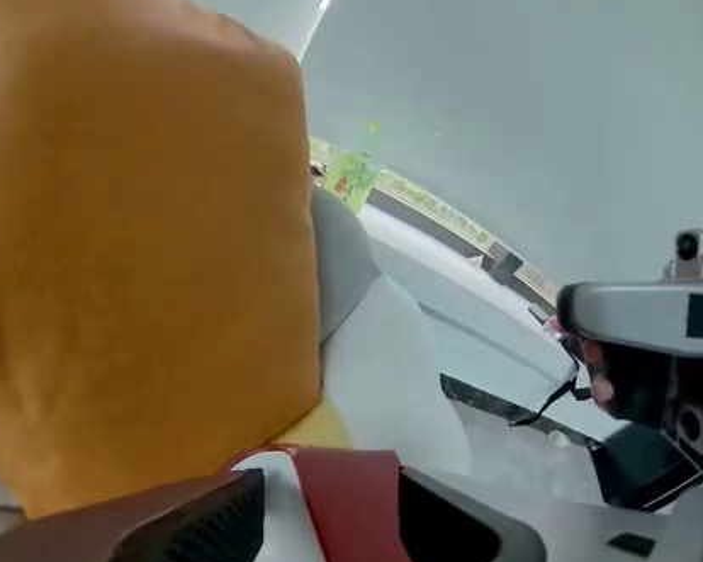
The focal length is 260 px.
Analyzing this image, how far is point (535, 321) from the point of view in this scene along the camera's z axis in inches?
30.89

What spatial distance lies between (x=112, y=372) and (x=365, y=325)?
0.385 metres

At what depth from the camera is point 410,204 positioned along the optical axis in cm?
83.5

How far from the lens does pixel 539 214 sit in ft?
2.457

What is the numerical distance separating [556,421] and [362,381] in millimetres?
1225

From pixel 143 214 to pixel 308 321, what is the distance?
21.3 cm

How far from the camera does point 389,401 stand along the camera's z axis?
0.376 metres

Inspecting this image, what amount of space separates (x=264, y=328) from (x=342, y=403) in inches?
8.46

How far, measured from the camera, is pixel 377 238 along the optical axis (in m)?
0.590

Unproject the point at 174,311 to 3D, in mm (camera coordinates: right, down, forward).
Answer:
(-123, 16, 154)

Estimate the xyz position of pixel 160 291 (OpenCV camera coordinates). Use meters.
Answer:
(-0.126, 0.001, 0.145)

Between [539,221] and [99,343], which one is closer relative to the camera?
[99,343]

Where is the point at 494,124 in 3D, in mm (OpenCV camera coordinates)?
(391, -444, 644)

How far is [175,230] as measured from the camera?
6.07 inches

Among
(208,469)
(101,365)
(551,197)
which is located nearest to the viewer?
(101,365)

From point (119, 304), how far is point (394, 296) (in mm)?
446

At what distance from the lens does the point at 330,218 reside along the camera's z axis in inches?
17.65

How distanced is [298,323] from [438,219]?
28.08 inches

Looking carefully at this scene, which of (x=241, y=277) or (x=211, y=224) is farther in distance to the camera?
(x=241, y=277)

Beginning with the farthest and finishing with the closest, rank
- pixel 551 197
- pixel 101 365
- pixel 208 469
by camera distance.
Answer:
1. pixel 551 197
2. pixel 208 469
3. pixel 101 365

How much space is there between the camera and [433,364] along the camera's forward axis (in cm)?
46.5

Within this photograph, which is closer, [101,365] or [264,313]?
[101,365]

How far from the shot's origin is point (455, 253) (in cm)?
87.6
